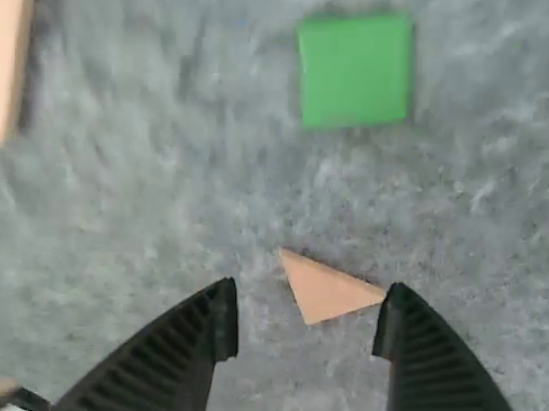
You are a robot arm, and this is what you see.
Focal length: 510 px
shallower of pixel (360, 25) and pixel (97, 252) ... pixel (360, 25)
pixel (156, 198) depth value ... 0.200m
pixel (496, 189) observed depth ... 0.199m
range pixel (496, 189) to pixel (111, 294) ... 0.163m
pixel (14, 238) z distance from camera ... 0.205m
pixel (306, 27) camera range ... 0.174m
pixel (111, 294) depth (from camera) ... 0.215m
